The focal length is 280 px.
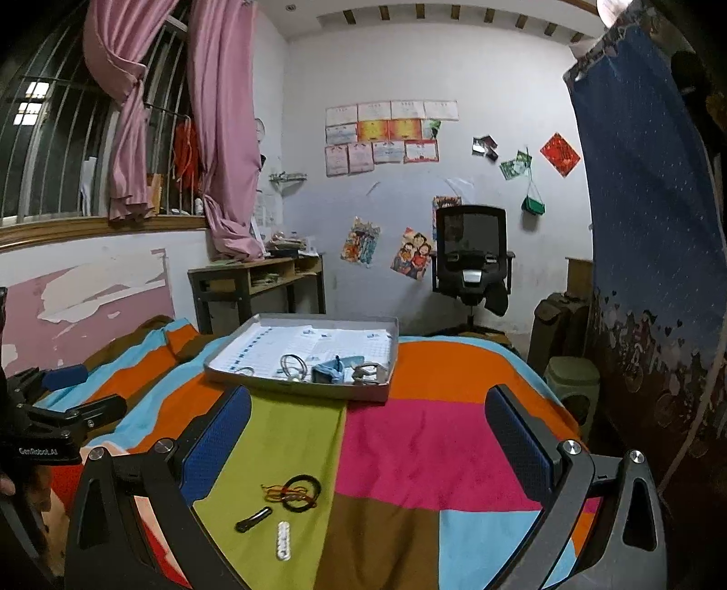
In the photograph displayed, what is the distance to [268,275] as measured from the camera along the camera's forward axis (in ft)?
4.961

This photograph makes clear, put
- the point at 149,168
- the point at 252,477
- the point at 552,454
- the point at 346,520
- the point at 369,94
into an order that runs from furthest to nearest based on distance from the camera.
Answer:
the point at 369,94
the point at 149,168
the point at 252,477
the point at 346,520
the point at 552,454

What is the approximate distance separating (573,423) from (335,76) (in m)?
2.973

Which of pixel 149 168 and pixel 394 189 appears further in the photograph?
pixel 394 189

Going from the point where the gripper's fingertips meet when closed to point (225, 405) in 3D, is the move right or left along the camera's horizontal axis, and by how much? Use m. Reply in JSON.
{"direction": "left", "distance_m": 0.054}

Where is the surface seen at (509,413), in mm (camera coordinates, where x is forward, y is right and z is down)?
(88, 53, 40)

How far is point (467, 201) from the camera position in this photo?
2.065 m

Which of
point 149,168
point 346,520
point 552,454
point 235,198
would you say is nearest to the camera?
point 552,454

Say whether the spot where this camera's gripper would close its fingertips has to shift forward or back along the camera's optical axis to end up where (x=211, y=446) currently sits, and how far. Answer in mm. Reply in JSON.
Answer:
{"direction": "back", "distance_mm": 53}

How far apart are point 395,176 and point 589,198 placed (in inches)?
71.46

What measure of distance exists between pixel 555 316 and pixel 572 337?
139mm

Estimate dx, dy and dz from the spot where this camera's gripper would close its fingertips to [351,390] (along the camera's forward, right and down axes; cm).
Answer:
(27.8, -2.4, 9.1)

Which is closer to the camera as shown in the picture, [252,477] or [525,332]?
[252,477]

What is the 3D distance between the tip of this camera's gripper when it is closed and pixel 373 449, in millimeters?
274

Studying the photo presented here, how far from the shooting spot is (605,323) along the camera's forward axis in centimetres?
79.2

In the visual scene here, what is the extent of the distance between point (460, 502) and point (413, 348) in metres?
0.333

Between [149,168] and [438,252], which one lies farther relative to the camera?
[438,252]

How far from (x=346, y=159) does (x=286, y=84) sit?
1.152 metres

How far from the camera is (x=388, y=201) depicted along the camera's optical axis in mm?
2191

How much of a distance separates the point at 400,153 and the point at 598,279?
71.57 inches

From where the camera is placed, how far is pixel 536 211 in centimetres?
186.3

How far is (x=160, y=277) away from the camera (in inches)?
42.65

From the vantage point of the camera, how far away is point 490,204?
2029mm

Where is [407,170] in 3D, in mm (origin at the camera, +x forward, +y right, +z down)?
(2097, 340, -1121)

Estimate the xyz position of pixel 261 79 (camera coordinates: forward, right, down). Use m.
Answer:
(1.704, -0.917, -1.979)

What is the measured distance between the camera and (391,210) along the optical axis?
2.204 m

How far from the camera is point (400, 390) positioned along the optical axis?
439 millimetres
